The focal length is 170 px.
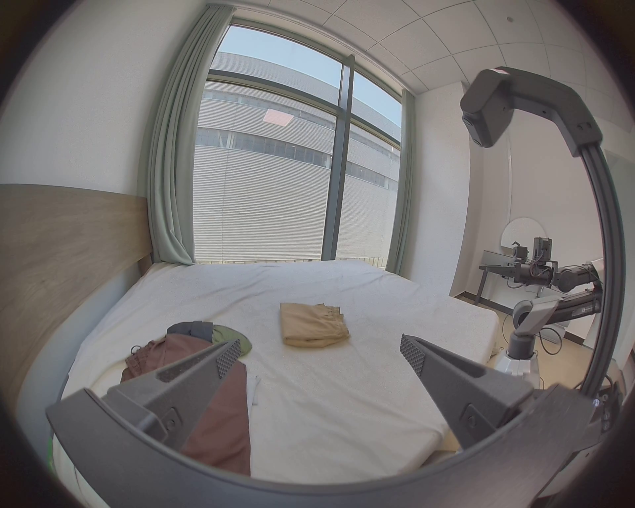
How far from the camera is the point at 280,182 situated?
4.926ft

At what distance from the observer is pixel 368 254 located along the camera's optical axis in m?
2.17

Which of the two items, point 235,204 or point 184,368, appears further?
point 235,204

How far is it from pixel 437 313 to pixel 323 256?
1284mm

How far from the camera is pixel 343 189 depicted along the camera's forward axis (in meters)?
1.68

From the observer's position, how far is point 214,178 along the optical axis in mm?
1194

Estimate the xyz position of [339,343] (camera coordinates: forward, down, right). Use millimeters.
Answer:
(555, 310, 76)

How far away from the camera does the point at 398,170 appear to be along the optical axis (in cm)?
215.8

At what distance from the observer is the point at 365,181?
190.2cm

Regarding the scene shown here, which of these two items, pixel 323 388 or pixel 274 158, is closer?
pixel 323 388

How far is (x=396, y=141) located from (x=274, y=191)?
1.90 meters

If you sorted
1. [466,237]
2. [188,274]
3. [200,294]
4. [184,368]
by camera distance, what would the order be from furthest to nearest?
1. [466,237]
2. [188,274]
3. [200,294]
4. [184,368]

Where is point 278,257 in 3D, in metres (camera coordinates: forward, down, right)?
(1.659, 0.032, -0.378)

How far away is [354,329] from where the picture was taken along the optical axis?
641mm

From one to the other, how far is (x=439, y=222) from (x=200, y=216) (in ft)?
8.11

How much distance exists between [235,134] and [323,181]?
3.140 ft

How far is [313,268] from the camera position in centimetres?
143.5

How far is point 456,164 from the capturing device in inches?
59.92

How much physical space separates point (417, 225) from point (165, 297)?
2.49 meters

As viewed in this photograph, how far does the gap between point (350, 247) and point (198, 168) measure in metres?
1.72

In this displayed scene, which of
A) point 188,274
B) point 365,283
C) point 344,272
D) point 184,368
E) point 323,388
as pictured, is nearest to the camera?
point 184,368

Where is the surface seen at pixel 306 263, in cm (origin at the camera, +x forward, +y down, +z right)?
(154.8, 8.4, -9.7)
